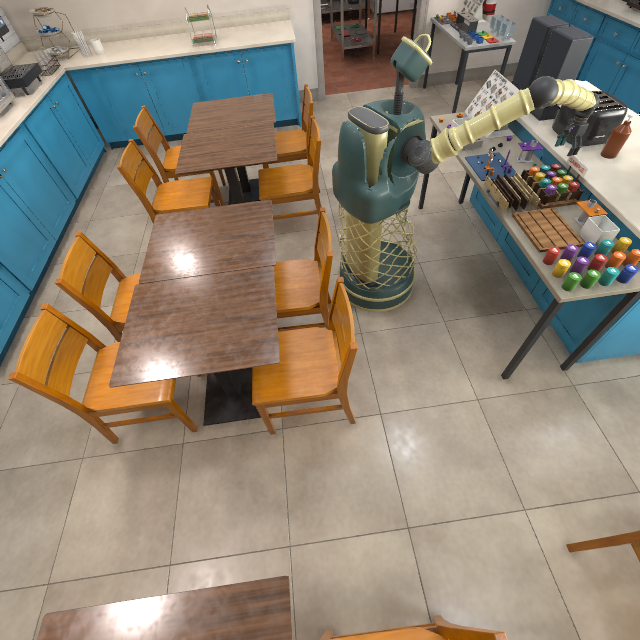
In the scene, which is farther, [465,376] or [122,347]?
[465,376]

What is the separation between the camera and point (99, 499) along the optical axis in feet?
6.427

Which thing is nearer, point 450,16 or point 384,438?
point 384,438

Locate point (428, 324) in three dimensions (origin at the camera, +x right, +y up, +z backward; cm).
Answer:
(76.6, -3.2, -251.6)

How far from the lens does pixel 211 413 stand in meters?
2.205

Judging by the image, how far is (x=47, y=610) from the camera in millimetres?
1676

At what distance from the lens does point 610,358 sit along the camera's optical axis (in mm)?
2262

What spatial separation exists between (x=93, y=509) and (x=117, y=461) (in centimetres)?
25.4

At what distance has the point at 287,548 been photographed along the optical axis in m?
1.761

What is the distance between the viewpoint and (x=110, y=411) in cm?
182.7

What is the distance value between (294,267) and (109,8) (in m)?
4.092

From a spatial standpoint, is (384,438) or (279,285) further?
(279,285)

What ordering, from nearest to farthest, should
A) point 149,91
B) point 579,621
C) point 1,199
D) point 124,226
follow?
point 579,621 < point 1,199 < point 124,226 < point 149,91

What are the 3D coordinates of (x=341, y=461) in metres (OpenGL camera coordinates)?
(0.120, -0.791, -1.993)

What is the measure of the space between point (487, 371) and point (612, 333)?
2.244 ft

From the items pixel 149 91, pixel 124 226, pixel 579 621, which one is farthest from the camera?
pixel 149 91

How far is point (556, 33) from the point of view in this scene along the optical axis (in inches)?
82.49

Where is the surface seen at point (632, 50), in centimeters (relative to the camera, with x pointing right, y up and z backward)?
(301.0, 259.5, -343.3)

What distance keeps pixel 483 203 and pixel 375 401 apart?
81.80 inches

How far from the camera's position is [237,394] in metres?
2.245

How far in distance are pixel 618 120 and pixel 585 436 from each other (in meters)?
1.789

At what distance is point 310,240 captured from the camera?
123.86 inches

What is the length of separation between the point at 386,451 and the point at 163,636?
4.278 feet
